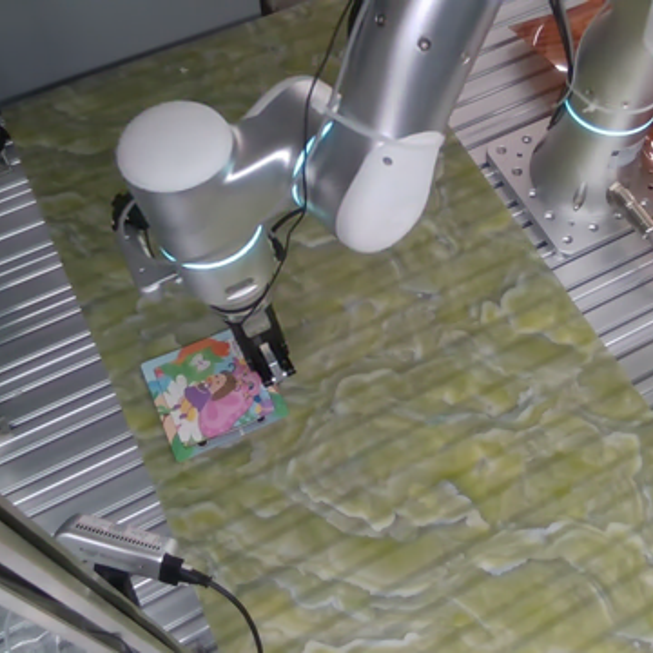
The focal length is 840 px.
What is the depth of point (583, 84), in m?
1.05
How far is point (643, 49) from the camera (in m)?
0.96
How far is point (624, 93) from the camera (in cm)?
102.1
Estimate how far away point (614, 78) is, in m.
1.01
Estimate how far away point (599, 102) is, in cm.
104.8
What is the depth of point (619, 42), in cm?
96.8
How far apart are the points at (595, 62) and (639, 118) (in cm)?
10.2
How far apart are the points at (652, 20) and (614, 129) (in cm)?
18.7
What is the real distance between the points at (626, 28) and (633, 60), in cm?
4.3
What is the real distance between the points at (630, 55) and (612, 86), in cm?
5.2
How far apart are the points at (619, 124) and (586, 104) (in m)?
0.05
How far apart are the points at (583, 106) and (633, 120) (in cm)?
6.7
